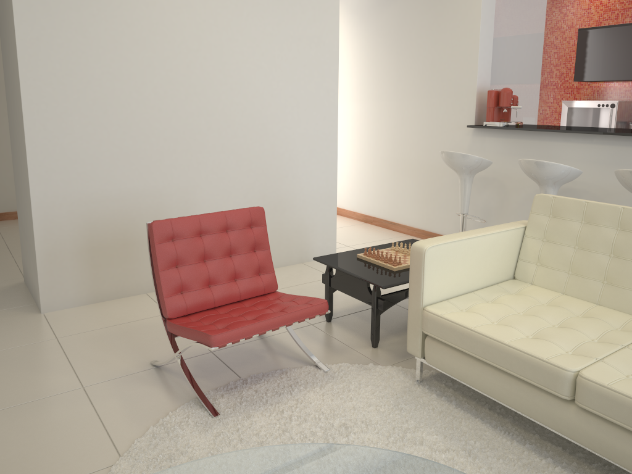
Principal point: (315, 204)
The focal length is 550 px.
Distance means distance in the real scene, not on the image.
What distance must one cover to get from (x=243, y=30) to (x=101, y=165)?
1480 mm

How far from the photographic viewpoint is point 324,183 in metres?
4.88

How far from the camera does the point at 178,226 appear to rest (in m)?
2.86

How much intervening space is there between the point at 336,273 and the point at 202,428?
1338 mm

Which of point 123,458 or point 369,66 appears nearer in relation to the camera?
point 123,458

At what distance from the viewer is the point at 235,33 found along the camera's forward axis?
164 inches

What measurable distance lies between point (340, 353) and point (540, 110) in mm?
6100

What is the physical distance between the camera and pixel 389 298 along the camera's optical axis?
10.5 ft

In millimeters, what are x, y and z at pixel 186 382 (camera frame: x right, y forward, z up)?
(-667, 2804, -912)

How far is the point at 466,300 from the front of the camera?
2753 millimetres

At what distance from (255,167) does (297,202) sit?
1.74ft

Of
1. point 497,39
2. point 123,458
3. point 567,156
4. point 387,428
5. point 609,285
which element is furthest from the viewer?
point 497,39

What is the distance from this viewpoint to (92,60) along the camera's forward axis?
11.9 ft

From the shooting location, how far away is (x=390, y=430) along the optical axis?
2394mm

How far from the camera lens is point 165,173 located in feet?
13.2

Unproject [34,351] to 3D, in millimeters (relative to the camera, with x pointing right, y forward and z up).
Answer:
(-1619, 3139, -843)

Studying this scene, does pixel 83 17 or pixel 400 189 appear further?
pixel 400 189

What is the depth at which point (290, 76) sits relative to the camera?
451 cm

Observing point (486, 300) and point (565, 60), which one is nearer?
point (486, 300)

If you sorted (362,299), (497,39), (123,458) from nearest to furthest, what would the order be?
(123,458) < (362,299) < (497,39)

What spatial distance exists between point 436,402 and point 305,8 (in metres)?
3.24

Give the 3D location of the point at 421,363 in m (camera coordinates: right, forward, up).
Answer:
(0.54, 2.78, -0.81)

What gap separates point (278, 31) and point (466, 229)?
2342 mm
